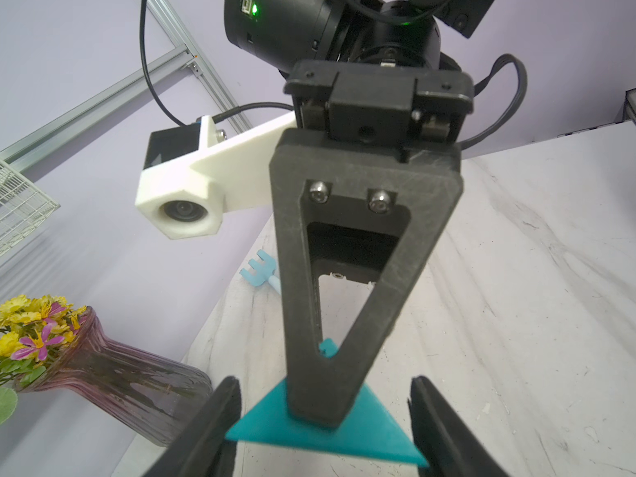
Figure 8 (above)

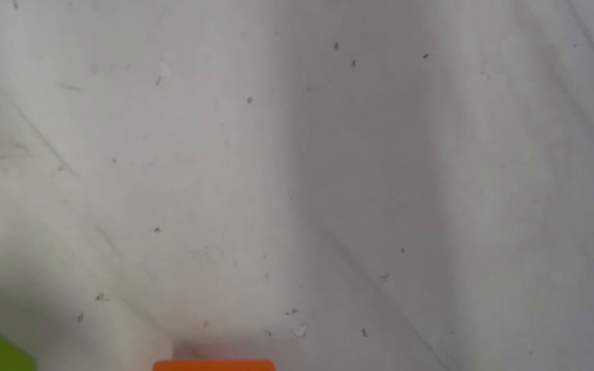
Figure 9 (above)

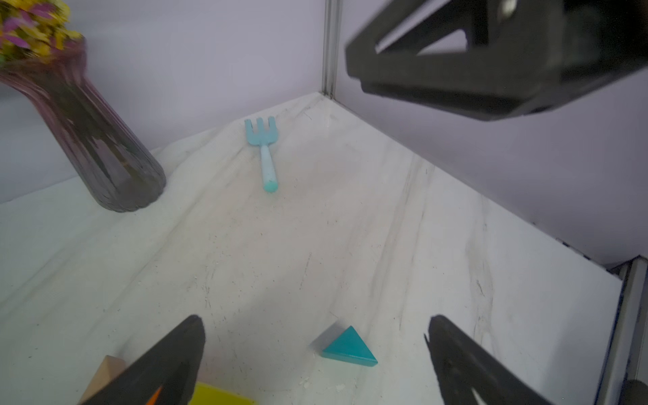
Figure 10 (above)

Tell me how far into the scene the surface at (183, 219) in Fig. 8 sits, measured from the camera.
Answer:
Approximately 145 mm.
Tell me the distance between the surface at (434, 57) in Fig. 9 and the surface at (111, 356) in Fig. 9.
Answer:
It comes to 131 mm.
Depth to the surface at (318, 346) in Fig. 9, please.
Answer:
Estimated at 130 mm.
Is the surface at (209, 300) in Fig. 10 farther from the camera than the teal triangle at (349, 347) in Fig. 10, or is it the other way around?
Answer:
The surface at (209, 300) in Fig. 10, it's more distant.
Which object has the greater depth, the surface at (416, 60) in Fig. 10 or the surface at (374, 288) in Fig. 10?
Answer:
I think the surface at (374, 288) in Fig. 10.
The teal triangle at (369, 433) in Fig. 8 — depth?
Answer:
Looks like 77 mm.
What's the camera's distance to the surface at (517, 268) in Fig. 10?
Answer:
About 348 mm.
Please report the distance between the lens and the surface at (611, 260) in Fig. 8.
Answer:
283 mm, roughly.
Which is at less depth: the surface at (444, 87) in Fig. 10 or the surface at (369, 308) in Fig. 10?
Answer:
The surface at (444, 87) in Fig. 10 is nearer.
